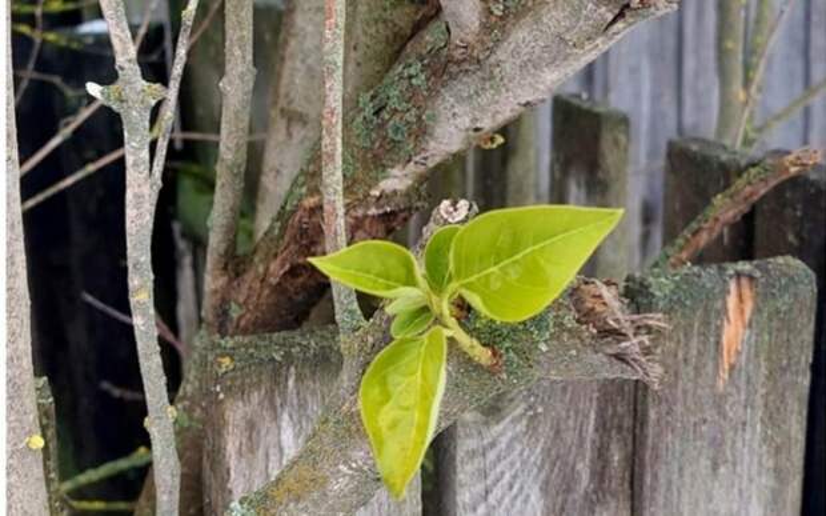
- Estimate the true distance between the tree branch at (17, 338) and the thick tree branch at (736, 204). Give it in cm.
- about 48.2 centimetres
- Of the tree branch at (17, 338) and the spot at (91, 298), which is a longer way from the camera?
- the spot at (91, 298)
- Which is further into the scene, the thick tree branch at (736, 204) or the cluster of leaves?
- the thick tree branch
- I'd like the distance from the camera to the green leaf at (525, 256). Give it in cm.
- about 88.0 centimetres
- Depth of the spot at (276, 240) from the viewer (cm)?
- about 115.7 centimetres
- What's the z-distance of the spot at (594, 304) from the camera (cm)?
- about 99.0 centimetres
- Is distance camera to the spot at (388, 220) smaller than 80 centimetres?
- no
